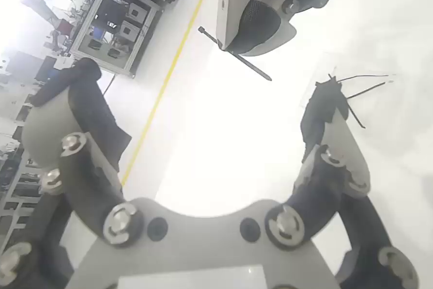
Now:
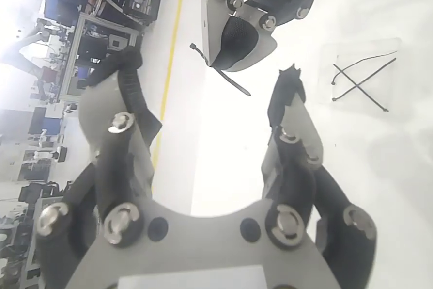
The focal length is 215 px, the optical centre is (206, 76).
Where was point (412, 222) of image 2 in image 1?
hidden
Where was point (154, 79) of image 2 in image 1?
[162, 56]
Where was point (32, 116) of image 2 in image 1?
[42, 64]
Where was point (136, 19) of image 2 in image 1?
out of view
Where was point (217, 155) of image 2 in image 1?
[197, 137]
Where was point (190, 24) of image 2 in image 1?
[208, 11]
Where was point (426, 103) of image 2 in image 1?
[404, 130]
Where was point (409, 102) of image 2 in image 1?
[389, 126]
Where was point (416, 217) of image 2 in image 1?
hidden
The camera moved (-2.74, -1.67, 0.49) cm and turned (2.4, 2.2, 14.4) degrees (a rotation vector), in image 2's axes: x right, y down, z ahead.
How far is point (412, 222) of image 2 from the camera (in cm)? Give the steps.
Same point in image 1: hidden, so can't triangulate
Depth by eye: about 24.5 cm
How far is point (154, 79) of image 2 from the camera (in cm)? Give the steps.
Same point in image 1: (162, 56)
Lens distortion: small
Corrected for the turn = (162, 56) rotated by (-2.4, -2.2, -14.4) degrees = (151, 77)
Shift in x = 151 - 154 = -3 px, too small to triangulate
Depth by eye: about 269.3 cm
